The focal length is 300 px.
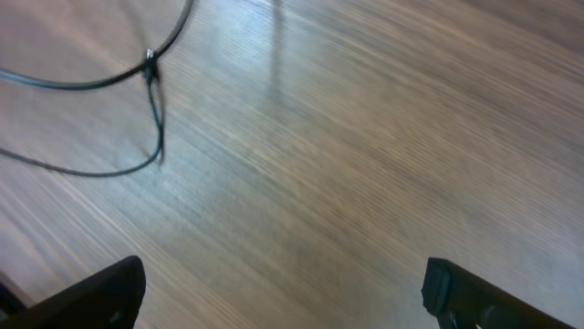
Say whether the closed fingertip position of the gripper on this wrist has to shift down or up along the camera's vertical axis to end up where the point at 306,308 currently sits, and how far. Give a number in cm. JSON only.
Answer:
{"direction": "down", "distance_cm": 8.0}

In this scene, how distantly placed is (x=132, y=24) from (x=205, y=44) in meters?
0.07

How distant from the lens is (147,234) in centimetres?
28.1

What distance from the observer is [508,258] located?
178 millimetres

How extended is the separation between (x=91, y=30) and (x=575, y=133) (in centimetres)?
35.7

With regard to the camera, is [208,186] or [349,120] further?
[208,186]

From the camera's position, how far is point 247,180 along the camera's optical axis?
0.23 meters

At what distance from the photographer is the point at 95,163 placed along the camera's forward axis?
0.29 metres

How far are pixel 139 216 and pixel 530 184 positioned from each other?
1.000 feet

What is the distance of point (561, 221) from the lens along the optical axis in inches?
6.50

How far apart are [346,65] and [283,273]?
163 millimetres

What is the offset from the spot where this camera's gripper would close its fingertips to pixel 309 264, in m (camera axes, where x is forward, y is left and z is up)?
(0.131, -0.016, -0.042)

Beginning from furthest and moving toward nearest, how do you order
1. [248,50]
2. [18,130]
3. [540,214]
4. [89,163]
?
[18,130]
[89,163]
[248,50]
[540,214]

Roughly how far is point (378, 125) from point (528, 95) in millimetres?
80

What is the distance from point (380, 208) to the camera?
0.20 meters

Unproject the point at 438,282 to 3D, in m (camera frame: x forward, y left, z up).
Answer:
(0.090, -0.046, -0.036)

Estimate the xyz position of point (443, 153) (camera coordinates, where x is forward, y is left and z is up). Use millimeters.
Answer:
(180, -94, 7)

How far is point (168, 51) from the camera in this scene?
0.770ft

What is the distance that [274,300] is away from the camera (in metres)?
0.24

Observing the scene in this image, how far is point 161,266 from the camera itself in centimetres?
28.3

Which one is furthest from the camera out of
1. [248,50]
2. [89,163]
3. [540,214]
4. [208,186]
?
[89,163]

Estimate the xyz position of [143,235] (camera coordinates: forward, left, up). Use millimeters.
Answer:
(283, 139, -68)

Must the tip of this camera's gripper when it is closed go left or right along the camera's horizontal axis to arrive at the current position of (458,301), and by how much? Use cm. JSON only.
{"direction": "right", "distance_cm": 4.7}

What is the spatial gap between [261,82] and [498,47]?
0.473 ft

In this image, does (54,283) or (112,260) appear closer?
(112,260)

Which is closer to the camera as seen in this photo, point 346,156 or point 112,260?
point 346,156

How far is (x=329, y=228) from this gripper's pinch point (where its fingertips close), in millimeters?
124
